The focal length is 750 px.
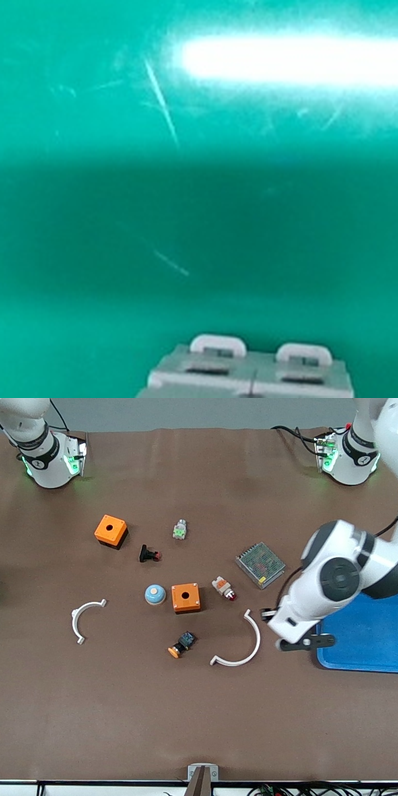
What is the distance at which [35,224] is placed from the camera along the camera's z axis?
6.36 inches

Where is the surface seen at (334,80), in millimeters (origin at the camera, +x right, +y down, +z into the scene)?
(27, -24, 150)

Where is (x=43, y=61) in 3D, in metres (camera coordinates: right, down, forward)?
(-0.030, -0.028, 0.158)

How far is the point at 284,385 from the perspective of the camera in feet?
0.437

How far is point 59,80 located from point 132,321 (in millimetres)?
51

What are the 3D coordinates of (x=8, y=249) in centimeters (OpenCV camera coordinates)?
(-3.9, 1.1, 16.3)

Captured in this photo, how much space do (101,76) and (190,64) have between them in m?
0.018

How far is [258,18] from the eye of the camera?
0.151 meters

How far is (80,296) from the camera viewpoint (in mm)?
161

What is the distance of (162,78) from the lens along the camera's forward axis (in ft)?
0.509

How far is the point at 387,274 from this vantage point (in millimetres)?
151

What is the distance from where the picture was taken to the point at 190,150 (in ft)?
0.510

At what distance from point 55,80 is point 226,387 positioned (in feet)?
0.233

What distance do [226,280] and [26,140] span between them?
0.049m

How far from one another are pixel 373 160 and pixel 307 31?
0.095ft

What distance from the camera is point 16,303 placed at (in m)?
0.164

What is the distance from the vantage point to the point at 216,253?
156 millimetres
